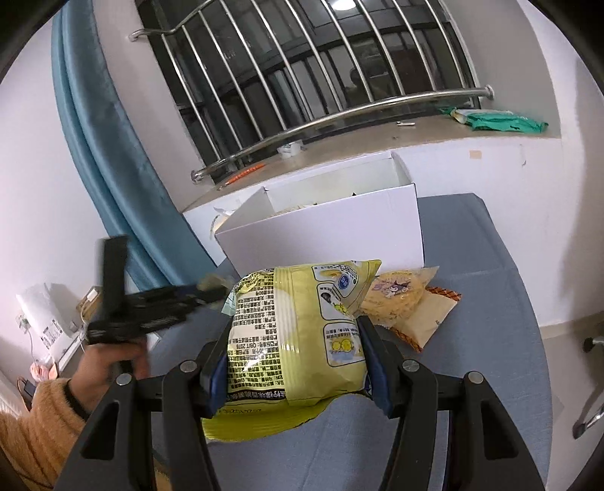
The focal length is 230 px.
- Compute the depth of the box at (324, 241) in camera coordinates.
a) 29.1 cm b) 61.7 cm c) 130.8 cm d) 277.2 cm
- a
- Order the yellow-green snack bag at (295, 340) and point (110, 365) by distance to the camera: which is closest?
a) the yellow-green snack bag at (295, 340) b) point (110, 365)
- a
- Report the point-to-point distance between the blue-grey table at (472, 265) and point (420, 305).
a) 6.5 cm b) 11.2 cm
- b
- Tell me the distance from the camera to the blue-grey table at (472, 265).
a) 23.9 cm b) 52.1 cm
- a
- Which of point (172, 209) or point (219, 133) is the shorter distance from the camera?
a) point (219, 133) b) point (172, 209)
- b
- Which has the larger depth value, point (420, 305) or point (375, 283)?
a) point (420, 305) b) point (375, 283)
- b
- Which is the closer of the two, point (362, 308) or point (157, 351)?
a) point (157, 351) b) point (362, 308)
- b
